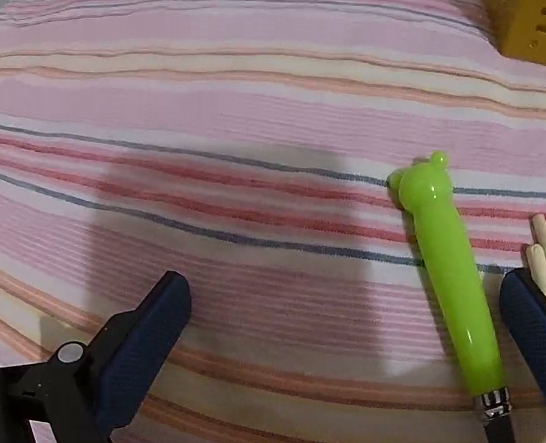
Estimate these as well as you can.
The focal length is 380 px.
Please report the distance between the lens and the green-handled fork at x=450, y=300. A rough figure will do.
The camera is 10 centimetres from the green-handled fork at x=450, y=300.
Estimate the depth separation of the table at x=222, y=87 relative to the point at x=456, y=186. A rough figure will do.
The table at x=222, y=87 sits 4 centimetres further back.
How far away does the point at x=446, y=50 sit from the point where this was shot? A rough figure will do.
The camera is 16 centimetres from the point at x=446, y=50.
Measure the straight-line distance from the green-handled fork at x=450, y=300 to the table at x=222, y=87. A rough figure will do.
Roughly 13 centimetres in a straight line.
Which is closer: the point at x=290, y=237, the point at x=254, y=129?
That's the point at x=290, y=237.
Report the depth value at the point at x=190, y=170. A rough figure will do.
Approximately 14 centimetres.
